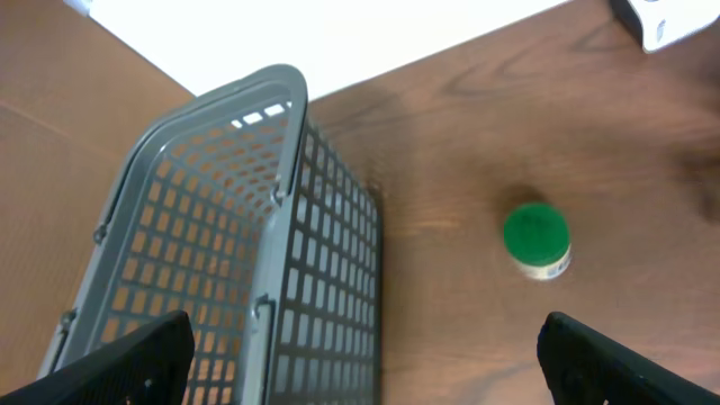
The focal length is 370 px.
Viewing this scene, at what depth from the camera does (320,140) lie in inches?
15.94

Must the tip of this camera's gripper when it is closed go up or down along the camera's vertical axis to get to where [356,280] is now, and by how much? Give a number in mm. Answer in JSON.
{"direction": "down", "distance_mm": 59}

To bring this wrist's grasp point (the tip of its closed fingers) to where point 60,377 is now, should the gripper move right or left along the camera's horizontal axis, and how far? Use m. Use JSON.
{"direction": "left", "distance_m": 0.051}

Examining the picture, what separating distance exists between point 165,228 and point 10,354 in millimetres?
222

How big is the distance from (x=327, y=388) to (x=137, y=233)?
0.313m

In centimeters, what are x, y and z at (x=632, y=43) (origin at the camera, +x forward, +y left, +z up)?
(50.2, -37.4, 22.2)

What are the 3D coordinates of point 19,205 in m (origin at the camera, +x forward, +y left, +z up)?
(0.480, 0.456, -0.003)

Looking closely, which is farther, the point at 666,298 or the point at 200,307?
the point at 200,307

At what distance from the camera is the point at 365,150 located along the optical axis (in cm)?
66.3

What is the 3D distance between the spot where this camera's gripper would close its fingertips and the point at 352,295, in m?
0.336

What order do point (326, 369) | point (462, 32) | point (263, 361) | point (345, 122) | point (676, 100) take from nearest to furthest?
point (263, 361) → point (326, 369) → point (676, 100) → point (462, 32) → point (345, 122)

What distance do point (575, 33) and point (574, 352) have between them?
0.620 meters

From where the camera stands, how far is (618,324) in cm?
38.6

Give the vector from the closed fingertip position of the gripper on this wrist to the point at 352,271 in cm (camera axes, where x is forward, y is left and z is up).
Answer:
(33.6, 1.2, -4.7)

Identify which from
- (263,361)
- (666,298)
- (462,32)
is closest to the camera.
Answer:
(263,361)

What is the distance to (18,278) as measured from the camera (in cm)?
45.9

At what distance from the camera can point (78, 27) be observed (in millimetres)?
610

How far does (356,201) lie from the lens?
47.3cm

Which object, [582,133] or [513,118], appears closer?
[582,133]

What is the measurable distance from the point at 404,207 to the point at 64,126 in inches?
21.11

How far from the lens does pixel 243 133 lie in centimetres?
47.9

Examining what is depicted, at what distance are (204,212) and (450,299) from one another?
382 mm

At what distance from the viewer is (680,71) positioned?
1.503 feet

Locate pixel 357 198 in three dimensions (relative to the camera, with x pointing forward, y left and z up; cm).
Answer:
(47.9, 0.8, 0.6)

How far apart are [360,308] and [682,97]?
47.2 cm

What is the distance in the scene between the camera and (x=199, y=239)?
0.542m

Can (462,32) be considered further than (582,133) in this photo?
Yes
